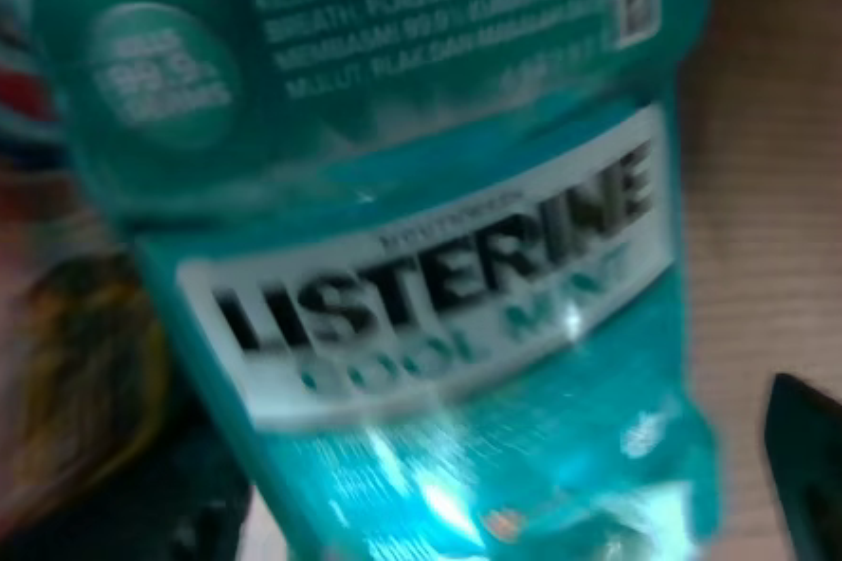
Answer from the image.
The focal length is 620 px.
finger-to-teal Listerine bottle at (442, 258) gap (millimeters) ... 43
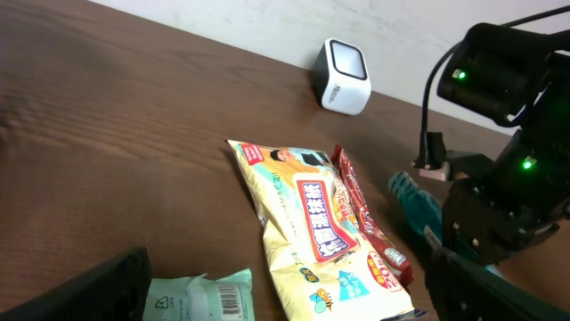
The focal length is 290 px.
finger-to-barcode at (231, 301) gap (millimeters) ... 131
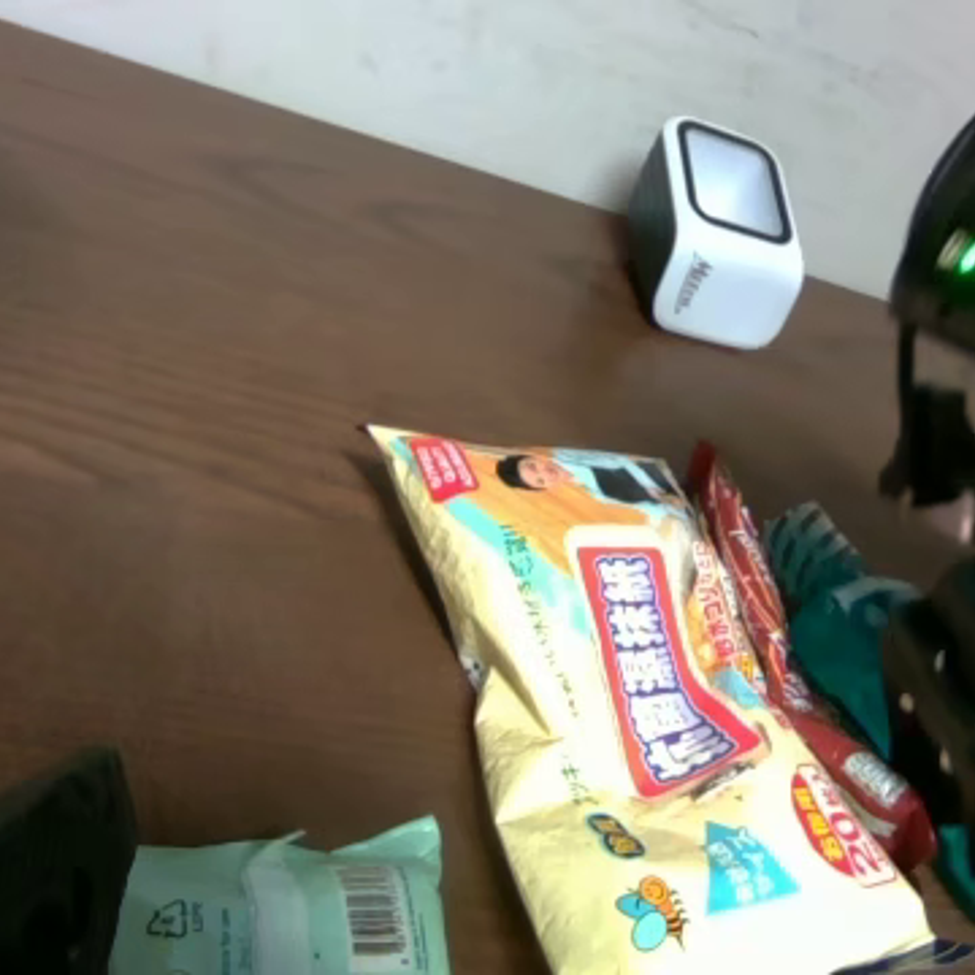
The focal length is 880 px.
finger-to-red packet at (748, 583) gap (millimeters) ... 239
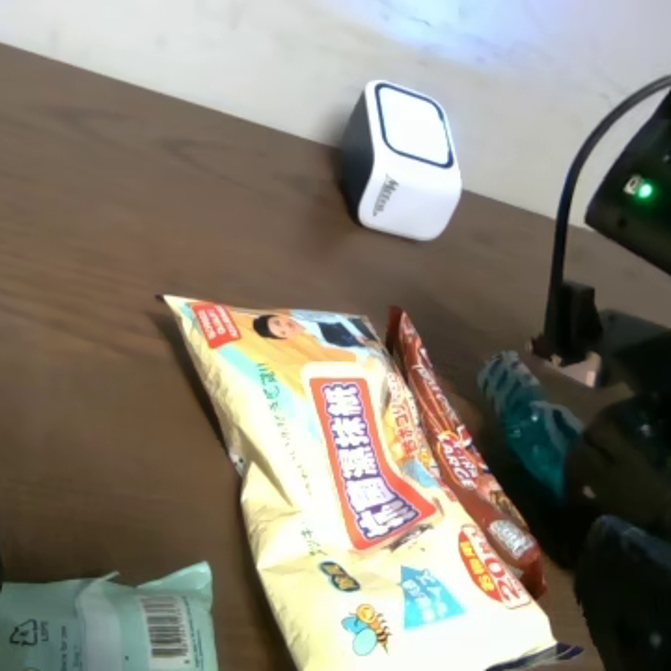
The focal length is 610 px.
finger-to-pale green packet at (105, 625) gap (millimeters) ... 128
